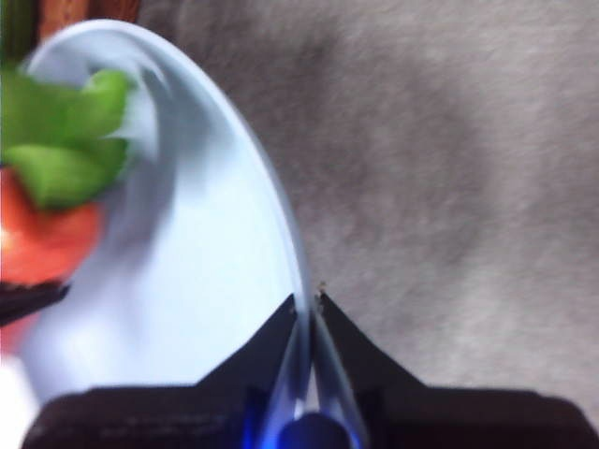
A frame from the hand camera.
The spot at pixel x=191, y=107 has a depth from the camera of 15 cm.
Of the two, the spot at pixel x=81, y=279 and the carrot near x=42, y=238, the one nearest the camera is the carrot near x=42, y=238.
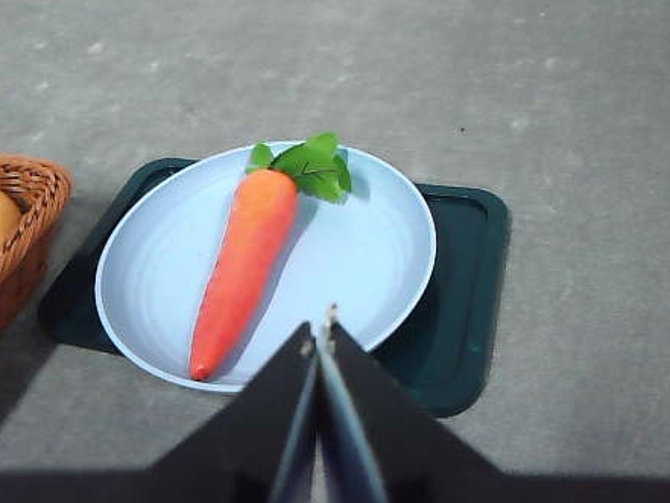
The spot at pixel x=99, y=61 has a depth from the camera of 63 cm.
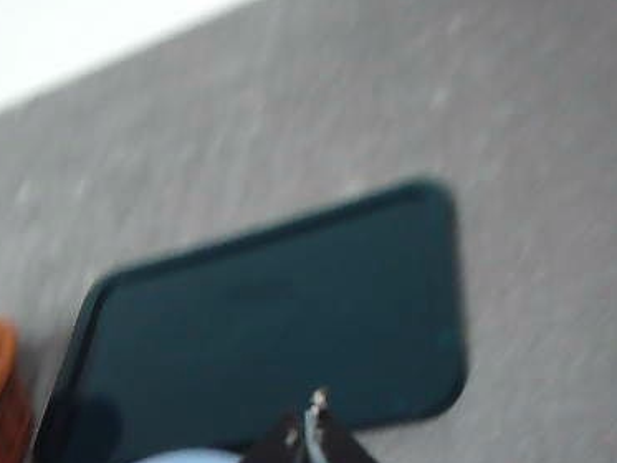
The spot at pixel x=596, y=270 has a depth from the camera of 36 cm.
